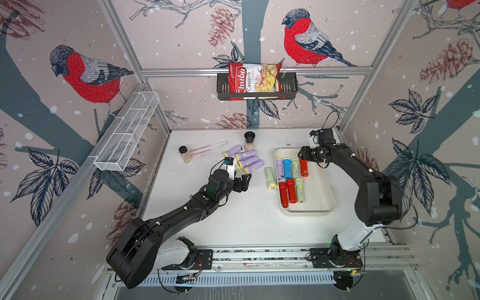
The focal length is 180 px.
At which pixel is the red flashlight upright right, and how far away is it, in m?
(283, 186), 0.918 m
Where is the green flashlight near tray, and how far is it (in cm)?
(271, 177), 96.5 cm
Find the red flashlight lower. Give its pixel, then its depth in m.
(291, 182), 0.944 m
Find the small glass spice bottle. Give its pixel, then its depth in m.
(183, 150), 0.985 m
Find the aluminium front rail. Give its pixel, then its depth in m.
(286, 259), 0.757 m
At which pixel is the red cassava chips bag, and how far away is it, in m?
(243, 77), 0.886 m
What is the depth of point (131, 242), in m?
0.461
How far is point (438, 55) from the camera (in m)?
0.623
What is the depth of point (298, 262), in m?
0.740
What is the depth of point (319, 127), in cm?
128.4
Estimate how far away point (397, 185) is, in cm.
48.1
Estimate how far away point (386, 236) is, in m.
0.815
